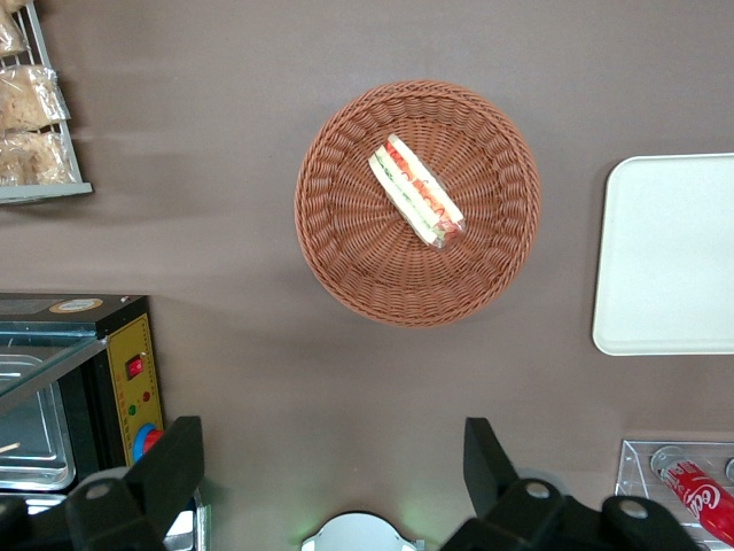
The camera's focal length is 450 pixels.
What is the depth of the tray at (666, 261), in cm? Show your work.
Physical size ≈ 26.7 cm
Opposite edges: (663, 156), (663, 354)
Size in the image = 354 - 156 = 198 px
Distance = focal length · physical size / size in the image = 450 · 26.7 / 198 = 60.7 cm
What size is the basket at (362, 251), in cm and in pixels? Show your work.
Physical size ≈ 29.2 cm
Opposite edges: (417, 80), (417, 326)
Size in the image = 326 - 80 = 246 px
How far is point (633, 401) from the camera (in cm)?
63.7
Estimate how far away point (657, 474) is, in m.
0.658
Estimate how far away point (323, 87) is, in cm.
55.4
